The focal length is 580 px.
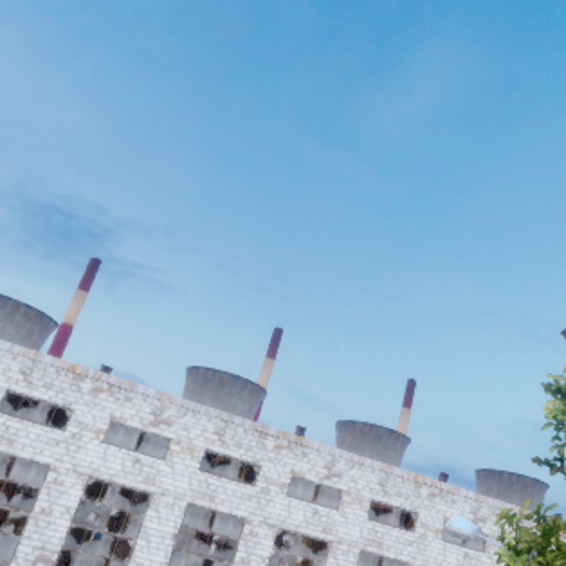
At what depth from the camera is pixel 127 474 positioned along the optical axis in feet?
85.0

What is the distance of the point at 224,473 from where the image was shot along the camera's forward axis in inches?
1251

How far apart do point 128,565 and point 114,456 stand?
4699mm

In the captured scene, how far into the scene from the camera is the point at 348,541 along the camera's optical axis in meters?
27.7

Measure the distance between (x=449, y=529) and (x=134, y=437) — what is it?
34.7m

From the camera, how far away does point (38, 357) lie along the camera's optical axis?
26285 millimetres

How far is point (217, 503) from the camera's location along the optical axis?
2659 centimetres

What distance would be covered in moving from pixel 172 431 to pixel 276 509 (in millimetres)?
6297

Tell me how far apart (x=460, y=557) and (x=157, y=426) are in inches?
687

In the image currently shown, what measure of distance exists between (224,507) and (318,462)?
203 inches

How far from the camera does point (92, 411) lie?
26411 mm

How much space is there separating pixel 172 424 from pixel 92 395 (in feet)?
12.4

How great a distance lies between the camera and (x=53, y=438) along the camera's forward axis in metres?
25.6

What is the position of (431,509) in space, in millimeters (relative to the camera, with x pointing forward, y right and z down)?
(29535, 8083, 12327)

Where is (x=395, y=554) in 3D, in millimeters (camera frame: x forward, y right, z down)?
(28186, 5869, 14109)

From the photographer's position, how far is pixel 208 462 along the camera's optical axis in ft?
147

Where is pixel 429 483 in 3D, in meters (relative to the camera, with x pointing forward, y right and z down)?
(29.67, 7.99, 10.97)

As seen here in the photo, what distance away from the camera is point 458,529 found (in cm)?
1279
